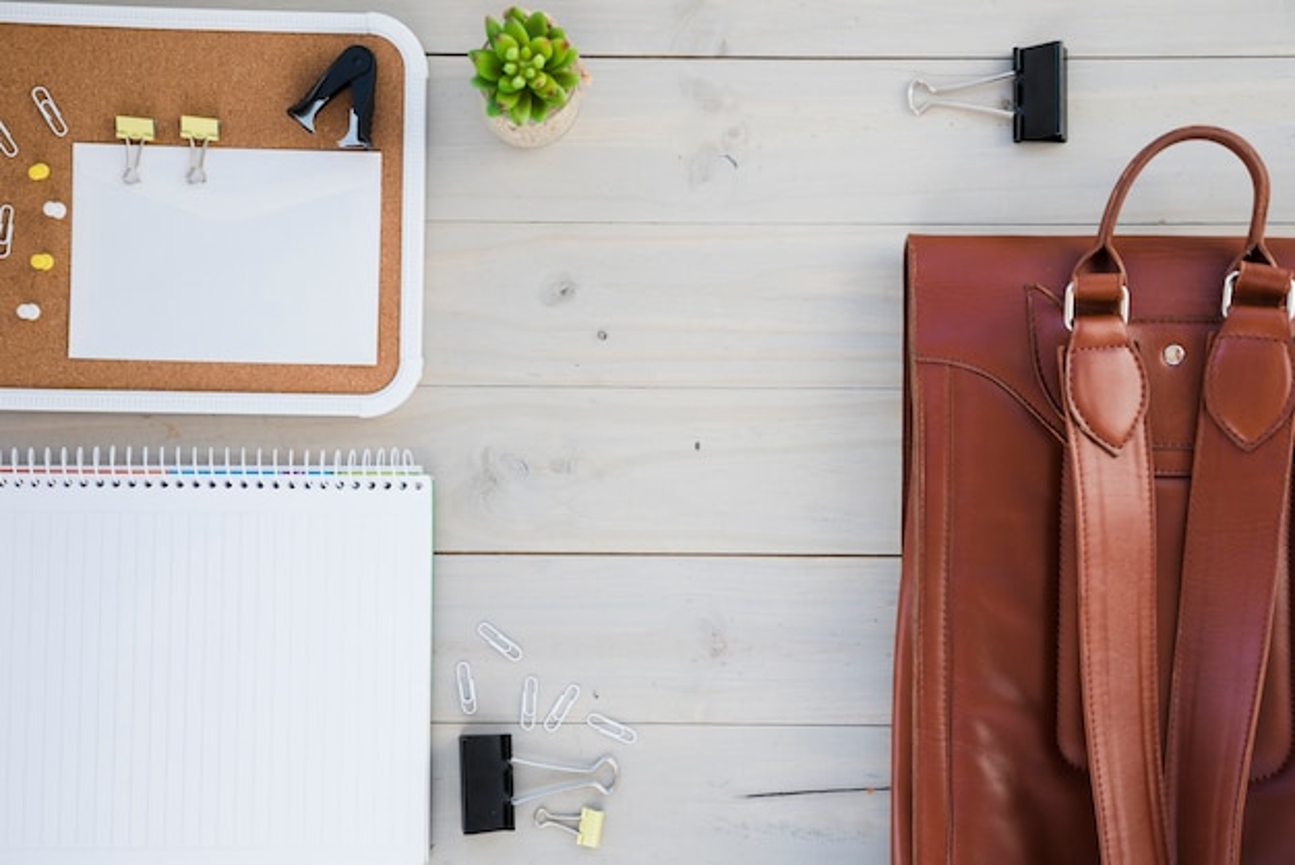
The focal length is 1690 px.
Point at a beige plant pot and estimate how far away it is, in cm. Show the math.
Position in the image: (538, 129)
Opposite edges: (499, 137), (578, 112)
Size in pixels = √((578 − 499)² + (137 − 112)²) = 83 px
Real size ≈ 4.0 cm
Depth = focal length × real size ÷ size in pixels = 1690 × 4.0 ÷ 83 = 81.4 cm
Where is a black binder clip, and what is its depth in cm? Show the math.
Position in the image: (1027, 94)
Opposite edges: (909, 100), (1064, 92)
Size in pixels = √((1064 − 909)² + (100 − 92)²) = 155 px
Real size ≈ 7.6 cm
Depth = focal length × real size ÷ size in pixels = 1690 × 7.6 ÷ 155 = 82.9 cm
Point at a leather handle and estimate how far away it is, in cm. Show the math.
Position in the image: (1147, 158)
Opposite edges: (1074, 270), (1267, 168)
Size in pixels = √((1267 − 1074)² + (270 − 168)²) = 218 px
Real size ≈ 9.8 cm
Depth = focal length × real size ÷ size in pixels = 1690 × 9.8 ÷ 218 = 76.0 cm
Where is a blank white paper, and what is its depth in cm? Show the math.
Position in the image: (226, 255)
Opposite edges: (73, 255), (379, 255)
Size in pixels = 379 − 73 = 306 px
Real size ≈ 14.9 cm
Depth = focal length × real size ÷ size in pixels = 1690 × 14.9 ÷ 306 = 82.3 cm
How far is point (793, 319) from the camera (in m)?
0.84
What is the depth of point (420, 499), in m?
0.82
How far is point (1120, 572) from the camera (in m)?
0.75
